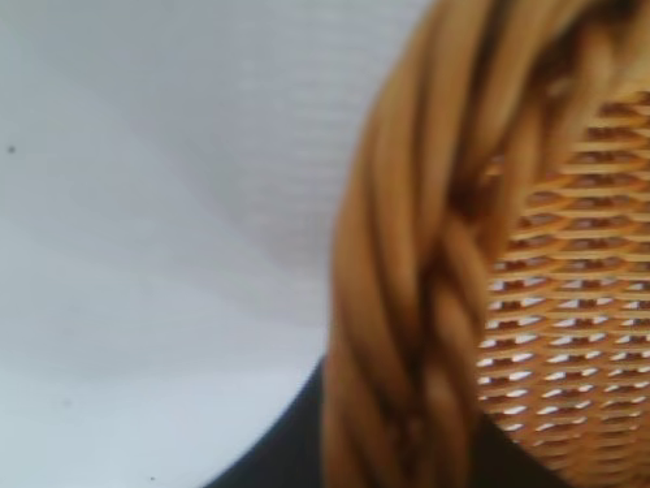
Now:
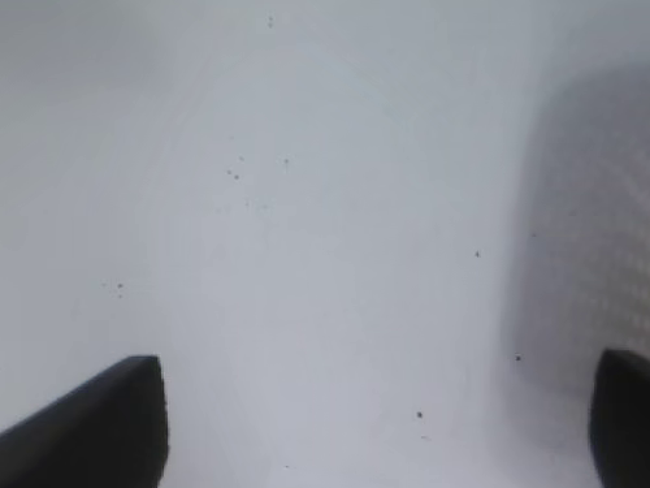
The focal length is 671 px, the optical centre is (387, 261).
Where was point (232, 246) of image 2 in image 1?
out of view
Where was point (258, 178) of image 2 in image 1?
out of view
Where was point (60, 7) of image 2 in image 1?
out of view
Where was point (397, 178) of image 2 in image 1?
out of view
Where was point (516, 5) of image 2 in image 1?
out of view
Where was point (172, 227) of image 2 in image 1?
out of view
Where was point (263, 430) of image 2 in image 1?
out of view
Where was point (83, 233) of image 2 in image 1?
out of view
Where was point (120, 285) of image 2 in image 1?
out of view
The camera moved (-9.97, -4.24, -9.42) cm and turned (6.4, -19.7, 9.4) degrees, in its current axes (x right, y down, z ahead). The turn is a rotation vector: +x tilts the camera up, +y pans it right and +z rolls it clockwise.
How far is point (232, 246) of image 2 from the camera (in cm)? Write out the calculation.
In image 1: out of view, so can't triangulate
Depth ≈ 29.3 cm
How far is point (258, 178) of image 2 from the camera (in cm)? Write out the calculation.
In image 1: out of view, so can't triangulate
Depth ≈ 28.6 cm
